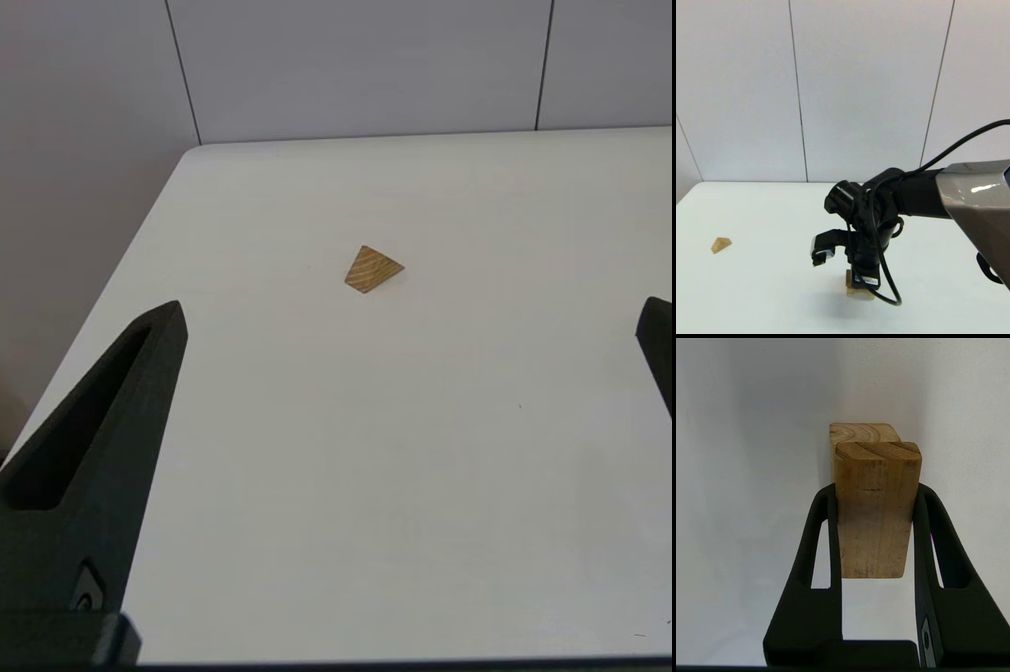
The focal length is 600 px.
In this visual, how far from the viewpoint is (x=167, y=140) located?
731mm

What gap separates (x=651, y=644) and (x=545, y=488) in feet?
0.30

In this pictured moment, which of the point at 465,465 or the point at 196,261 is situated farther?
the point at 196,261

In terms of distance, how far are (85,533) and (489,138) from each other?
0.69 meters

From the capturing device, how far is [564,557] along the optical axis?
0.983 ft

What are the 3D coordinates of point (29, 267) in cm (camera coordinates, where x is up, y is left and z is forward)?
(9.6, 42.3, 86.3)

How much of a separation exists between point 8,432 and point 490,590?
45.57 inches

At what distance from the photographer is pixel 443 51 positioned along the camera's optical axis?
0.65 meters

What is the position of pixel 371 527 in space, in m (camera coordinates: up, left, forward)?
(-0.104, -0.020, 0.323)

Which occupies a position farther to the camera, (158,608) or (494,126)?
(494,126)

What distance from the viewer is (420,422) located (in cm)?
37.6

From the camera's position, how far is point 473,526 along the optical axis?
31.8cm

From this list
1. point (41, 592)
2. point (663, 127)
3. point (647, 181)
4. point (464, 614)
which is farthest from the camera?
point (663, 127)

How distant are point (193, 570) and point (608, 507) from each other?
0.23 m

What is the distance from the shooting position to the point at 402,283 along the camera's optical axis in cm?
48.9

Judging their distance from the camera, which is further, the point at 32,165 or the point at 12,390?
the point at 12,390

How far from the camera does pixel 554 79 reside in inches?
25.91

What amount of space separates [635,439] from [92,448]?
34.8cm

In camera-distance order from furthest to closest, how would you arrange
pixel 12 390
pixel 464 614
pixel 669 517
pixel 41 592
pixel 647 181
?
pixel 12 390, pixel 647 181, pixel 669 517, pixel 464 614, pixel 41 592

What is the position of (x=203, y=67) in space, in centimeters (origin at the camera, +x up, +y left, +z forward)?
(29.6, 14.3, 67.3)

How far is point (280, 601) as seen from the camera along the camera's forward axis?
0.30m

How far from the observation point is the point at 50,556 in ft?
0.22

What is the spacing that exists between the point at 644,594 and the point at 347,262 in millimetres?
333
